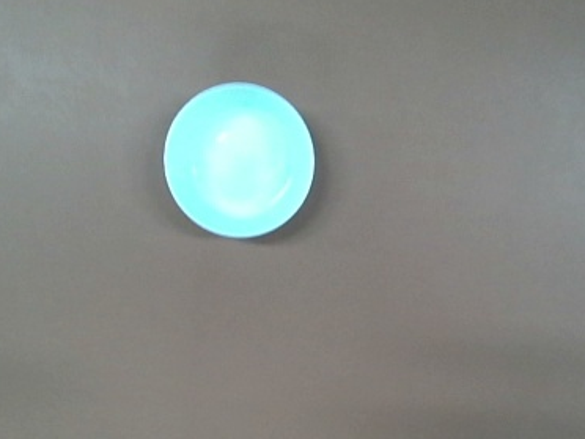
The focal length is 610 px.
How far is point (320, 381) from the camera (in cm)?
54.8
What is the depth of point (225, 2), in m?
0.500
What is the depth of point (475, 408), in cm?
55.2
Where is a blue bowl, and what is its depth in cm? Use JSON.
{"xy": [238, 161], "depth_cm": 50.9}
